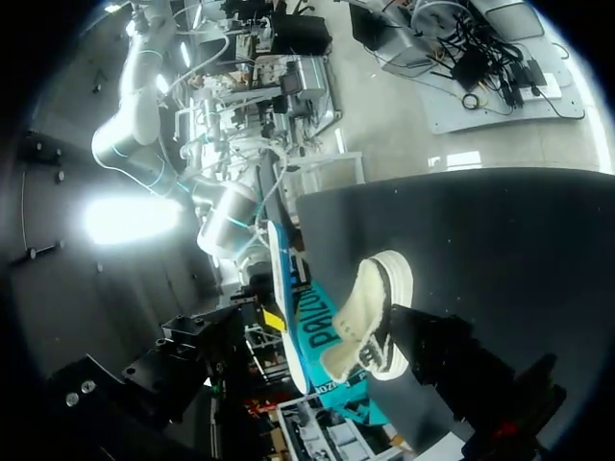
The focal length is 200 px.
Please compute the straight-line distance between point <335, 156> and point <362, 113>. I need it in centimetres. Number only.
39.1
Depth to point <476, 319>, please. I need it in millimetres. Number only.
152
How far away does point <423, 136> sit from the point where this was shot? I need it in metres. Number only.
0.862
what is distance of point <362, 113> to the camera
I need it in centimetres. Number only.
126.5
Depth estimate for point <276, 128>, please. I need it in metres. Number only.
2.634
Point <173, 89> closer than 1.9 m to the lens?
No.
